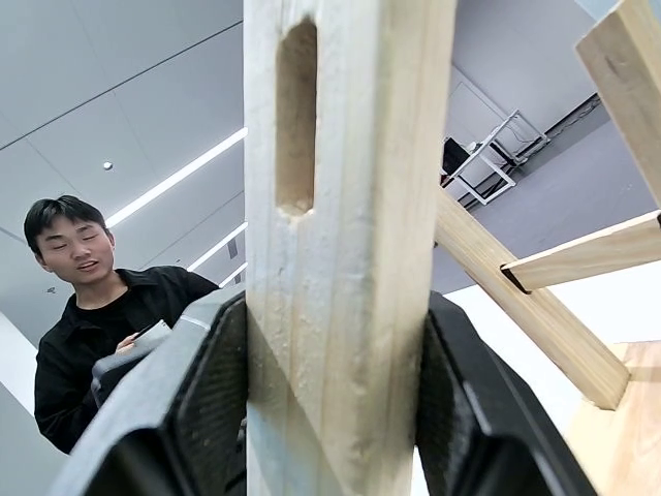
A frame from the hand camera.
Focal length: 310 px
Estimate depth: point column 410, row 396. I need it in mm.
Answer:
70 mm.
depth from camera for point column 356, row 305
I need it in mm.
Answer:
60 mm.
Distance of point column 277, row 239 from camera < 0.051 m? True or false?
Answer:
False.
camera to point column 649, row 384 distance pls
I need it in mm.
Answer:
219 mm.
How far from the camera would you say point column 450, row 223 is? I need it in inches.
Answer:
10.8 in.
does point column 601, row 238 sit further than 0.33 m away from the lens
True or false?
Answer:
False.
